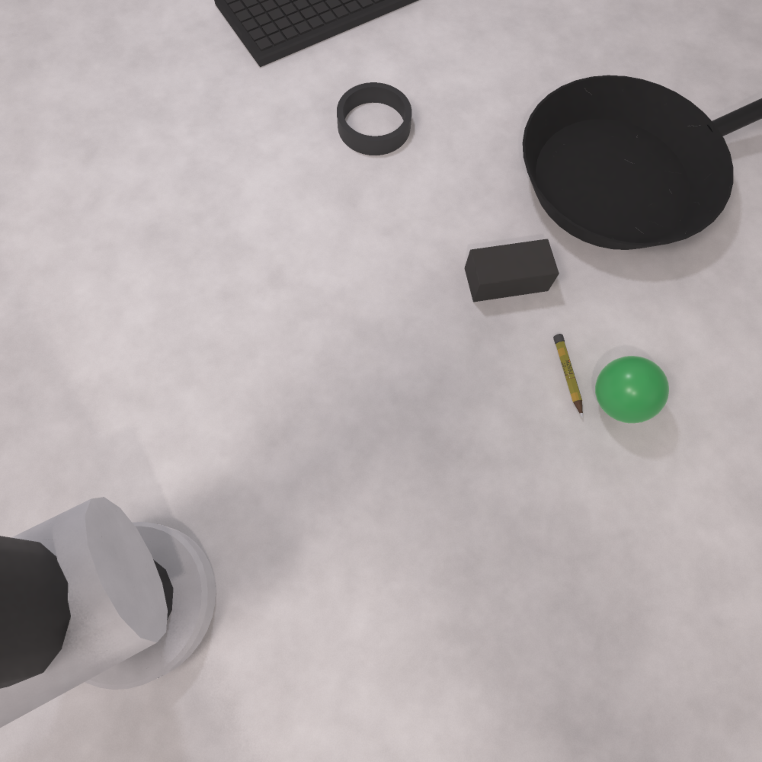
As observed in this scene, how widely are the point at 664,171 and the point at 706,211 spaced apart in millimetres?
85

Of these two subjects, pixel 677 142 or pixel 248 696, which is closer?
pixel 248 696

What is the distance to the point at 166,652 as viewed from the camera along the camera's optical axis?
0.461 meters

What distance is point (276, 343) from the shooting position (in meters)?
0.595

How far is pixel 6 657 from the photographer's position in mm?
264

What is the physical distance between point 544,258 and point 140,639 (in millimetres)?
499

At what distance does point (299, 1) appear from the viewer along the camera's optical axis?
742mm

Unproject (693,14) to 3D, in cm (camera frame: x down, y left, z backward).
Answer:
(-50.9, -43.4, -77.6)

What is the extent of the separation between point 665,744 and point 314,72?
82.2cm

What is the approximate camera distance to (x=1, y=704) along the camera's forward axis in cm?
31.2

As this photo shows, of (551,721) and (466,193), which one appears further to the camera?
(466,193)

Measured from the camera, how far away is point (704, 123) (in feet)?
2.158

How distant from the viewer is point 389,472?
55.1 centimetres

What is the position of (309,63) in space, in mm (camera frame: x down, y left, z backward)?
(-415, 93, -728)

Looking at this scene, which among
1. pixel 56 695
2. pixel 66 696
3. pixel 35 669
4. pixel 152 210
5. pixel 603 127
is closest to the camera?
pixel 35 669

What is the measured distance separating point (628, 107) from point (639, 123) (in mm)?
24

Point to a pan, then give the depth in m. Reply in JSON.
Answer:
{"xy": [629, 161], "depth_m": 0.683}

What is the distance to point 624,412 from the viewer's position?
0.531 m
